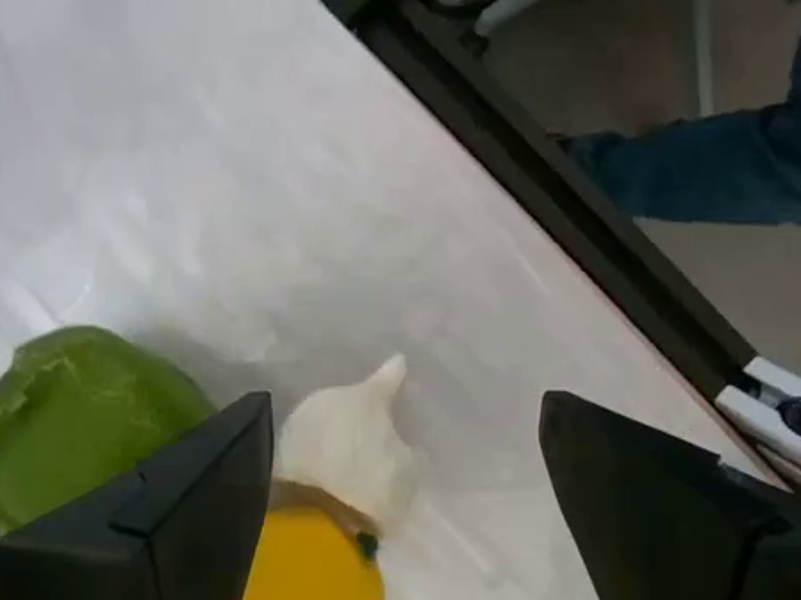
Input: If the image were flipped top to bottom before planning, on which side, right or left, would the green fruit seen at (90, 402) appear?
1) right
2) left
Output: 2) left
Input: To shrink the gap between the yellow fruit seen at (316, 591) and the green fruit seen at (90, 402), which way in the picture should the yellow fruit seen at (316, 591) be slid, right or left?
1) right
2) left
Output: 2) left
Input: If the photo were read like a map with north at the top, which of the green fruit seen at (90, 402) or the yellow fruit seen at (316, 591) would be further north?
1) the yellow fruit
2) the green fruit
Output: 2) the green fruit
